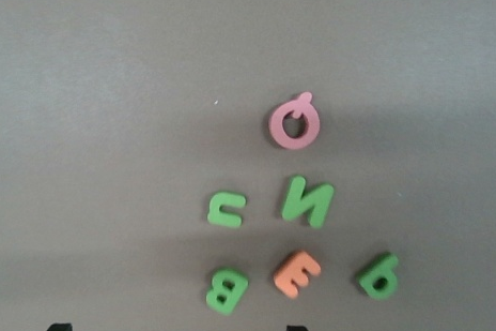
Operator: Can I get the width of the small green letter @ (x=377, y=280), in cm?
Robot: 3 centimetres
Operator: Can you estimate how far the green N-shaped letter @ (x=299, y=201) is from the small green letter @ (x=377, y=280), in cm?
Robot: 9 centimetres
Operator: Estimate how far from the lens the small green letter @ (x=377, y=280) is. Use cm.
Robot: 31 centimetres
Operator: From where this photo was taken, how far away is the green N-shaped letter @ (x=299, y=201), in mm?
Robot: 289 millimetres
